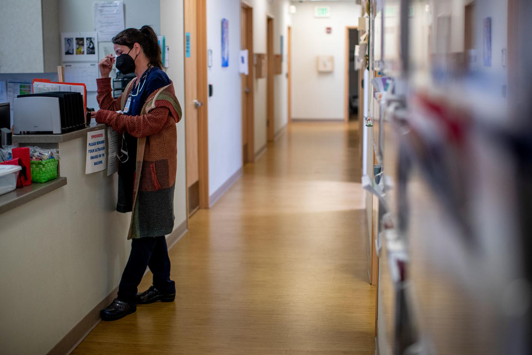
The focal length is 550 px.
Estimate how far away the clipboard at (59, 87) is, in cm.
294.7
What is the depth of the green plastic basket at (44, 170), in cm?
249.2
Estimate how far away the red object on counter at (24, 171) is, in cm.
244.3
